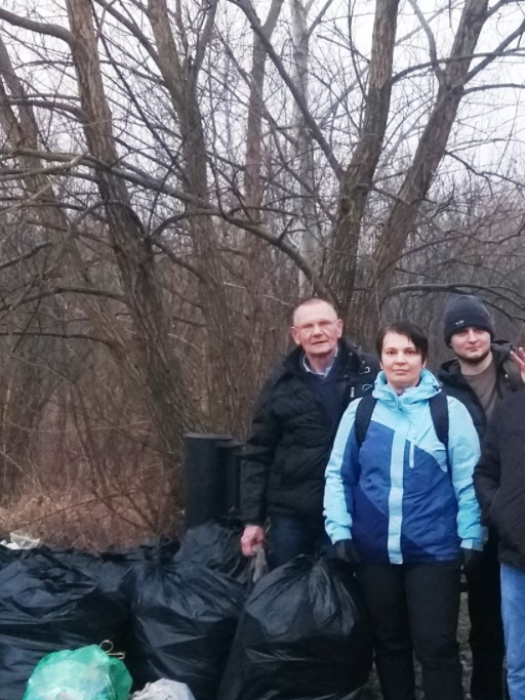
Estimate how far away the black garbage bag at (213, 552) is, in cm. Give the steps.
Endpoints: (181, 538), (252, 562)
Actual size ≈ 31.0 cm
Size in pixels = √((252 − 181)² + (562 − 538)²) = 75 px
Focal length ≈ 1150 px
Distance = focal length × actual size / size in pixels = 1150 × 31.0 / 75 = 475.3 cm
